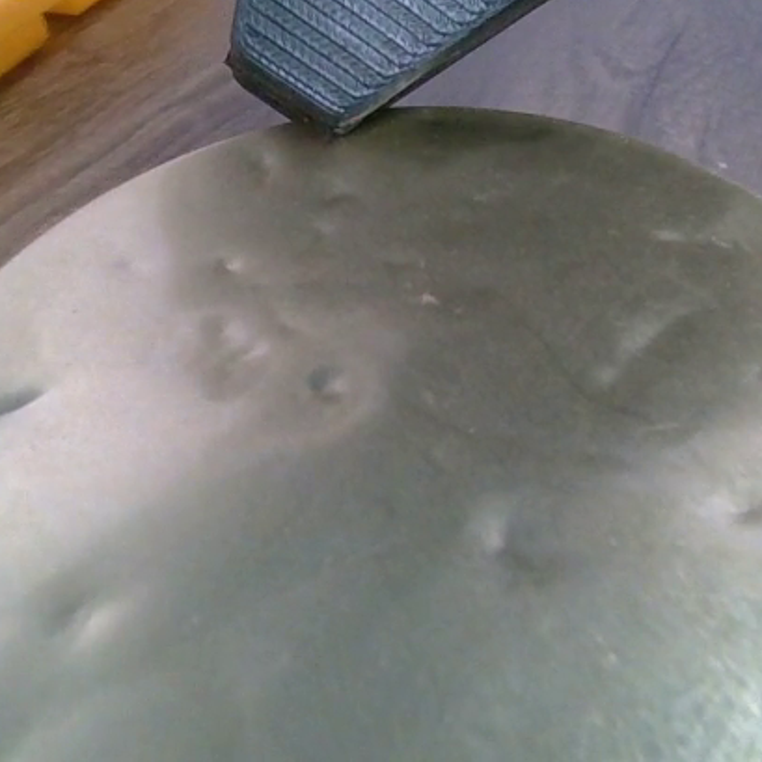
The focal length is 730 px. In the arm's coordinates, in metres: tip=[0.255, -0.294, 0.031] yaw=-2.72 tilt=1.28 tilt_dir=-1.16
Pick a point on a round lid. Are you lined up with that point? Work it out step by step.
Round lid: pixel (442, 435)
Where the gripper would land if lowered straight down: (431, 587)
Gap right in the image ≈ -0.001 m
Gap up in the image ≈ -0.015 m (as if seen from straight overhead; perspective puts the point's pixel above the landing spot)
Image right, in the arm's axes = (cos(yaw), sin(yaw)) = (cos(-2.72), sin(-2.72)) = (-0.912, -0.409)
Image up, in the arm's axes = (-sin(yaw), cos(yaw)) = (0.409, -0.912)
Move = gap right · image right + gap up · image up = -0.001 · (-0.912, -0.409) + (-0.015) · (0.409, -0.912) = (-0.005, 0.014) m
New position = tip + move = (0.255, -0.294) + (-0.005, 0.014) = (0.250, -0.280) m
Length of the move = √((-0.005)² + 0.014²) = 0.015 m
Lined up (within 0.02 m)? 0.015 < 0.02, so yes
